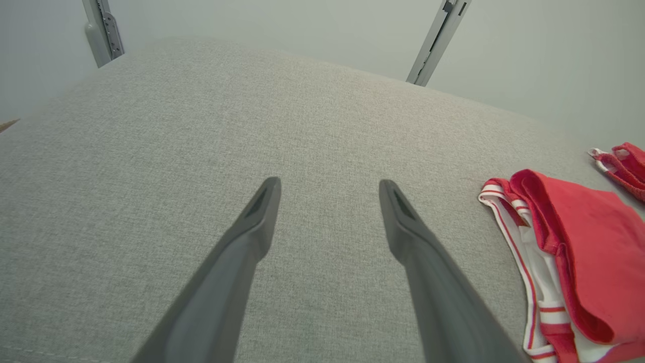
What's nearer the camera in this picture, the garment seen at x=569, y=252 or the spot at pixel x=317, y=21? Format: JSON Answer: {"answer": "garment seen at x=569, y=252"}
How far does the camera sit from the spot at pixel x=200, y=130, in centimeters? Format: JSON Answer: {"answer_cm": 24.9}
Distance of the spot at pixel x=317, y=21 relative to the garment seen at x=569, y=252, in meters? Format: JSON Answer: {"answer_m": 0.797}
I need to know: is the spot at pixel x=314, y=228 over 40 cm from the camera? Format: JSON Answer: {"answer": false}
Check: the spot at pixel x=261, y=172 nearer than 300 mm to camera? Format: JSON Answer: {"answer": true}
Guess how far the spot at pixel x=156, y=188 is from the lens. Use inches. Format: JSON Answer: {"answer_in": 7.8}
